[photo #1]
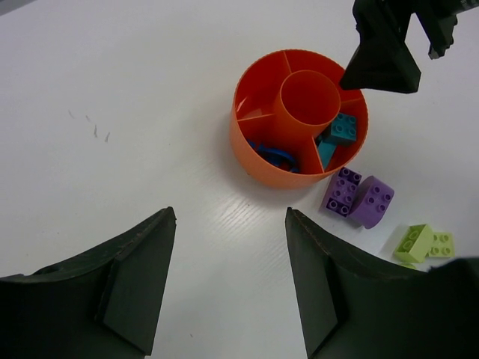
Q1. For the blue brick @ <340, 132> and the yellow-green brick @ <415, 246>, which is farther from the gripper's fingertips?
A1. The yellow-green brick.

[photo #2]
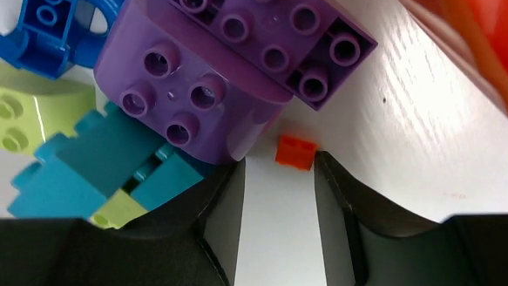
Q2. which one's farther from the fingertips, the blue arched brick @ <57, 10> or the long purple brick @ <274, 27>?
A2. The blue arched brick.

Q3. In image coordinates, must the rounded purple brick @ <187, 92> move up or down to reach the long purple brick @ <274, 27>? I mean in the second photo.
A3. Up.

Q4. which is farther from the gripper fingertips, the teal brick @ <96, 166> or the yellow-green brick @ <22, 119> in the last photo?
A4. The yellow-green brick.

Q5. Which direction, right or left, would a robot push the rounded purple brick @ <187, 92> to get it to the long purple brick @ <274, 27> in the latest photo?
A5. Right.

